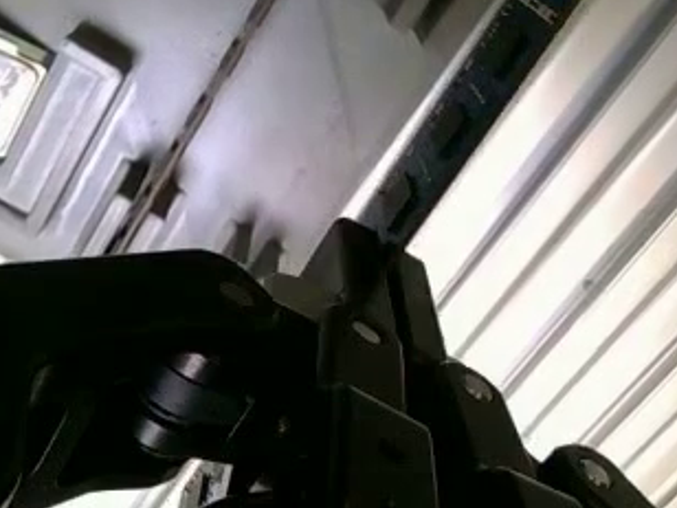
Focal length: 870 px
Q1. From the camera's point of view, which is nearer: the spot at (x=71, y=93) or the spot at (x=174, y=429)?
A1. the spot at (x=174, y=429)

Q2. Depth-wise, which is further back, the spot at (x=348, y=297) or the spot at (x=658, y=352)?
A2. the spot at (x=658, y=352)

Q3. Could you work out the distance between the spot at (x=348, y=297) and the spot at (x=625, y=467)? Use meters. Round it.
A3. 0.21m

Q4. Order the spot at (x=625, y=467) and the spot at (x=242, y=416) by distance to the camera: which is closest?
A4. the spot at (x=242, y=416)

Q5. Tell me how far it is between the spot at (x=658, y=352) and the spot at (x=174, y=429). Use meters. Round it.
A5. 0.22m

Q6. distance from the spot at (x=71, y=93) to the spot at (x=242, y=416)? Use meters. Round it.
A6. 0.15m

